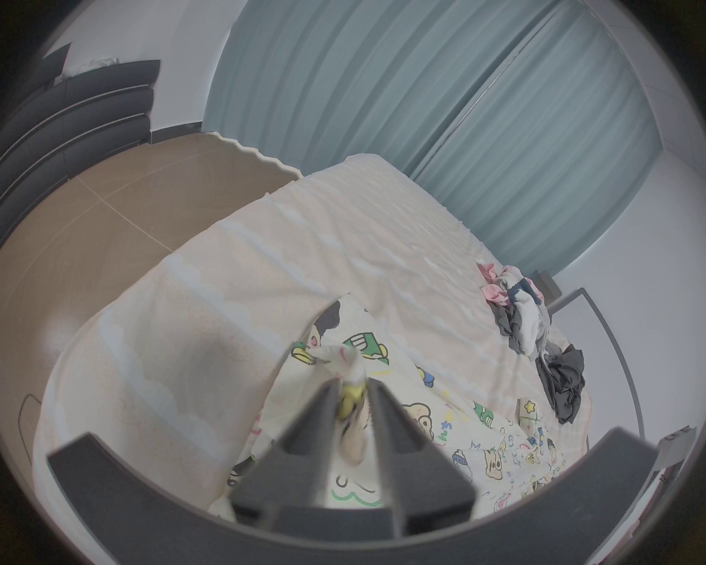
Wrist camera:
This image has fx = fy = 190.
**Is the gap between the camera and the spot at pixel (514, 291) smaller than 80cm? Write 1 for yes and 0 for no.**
1

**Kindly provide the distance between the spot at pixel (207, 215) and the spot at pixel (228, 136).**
About 102.1cm

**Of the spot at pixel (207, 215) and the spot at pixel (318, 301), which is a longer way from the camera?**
The spot at pixel (207, 215)

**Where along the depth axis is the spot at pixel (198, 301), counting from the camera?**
About 12.0cm

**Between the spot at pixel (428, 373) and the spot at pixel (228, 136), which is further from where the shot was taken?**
The spot at pixel (228, 136)

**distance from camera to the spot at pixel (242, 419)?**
About 9.1cm

